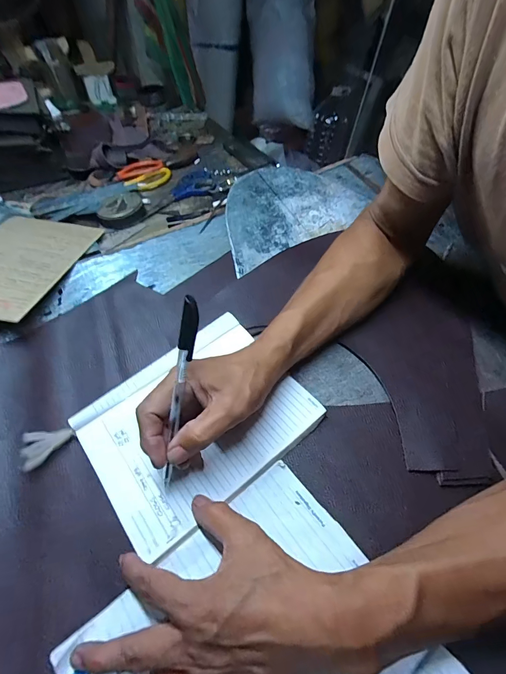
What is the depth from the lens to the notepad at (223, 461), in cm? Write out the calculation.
Edge pixels: (123, 529), (299, 383)
Actual span across the line of sight ≈ 22.2 cm
Span in pixels = √((299 − 123)² + (529 − 383)²) = 229 px
Focal length ≈ 340 px
Depth = focal length × actual span / span in pixels = 340 × 22.2 / 229 = 33.0 cm
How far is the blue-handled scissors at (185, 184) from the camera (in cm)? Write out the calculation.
Edge pixels: (150, 212), (215, 188)
Actual span across the line of sight ≈ 12.7 cm
Span in pixels = √((215 − 150)² + (212 − 188)²) = 69 px
Depth = focal length × actual span / span in pixels = 340 × 12.7 / 69 = 62.6 cm
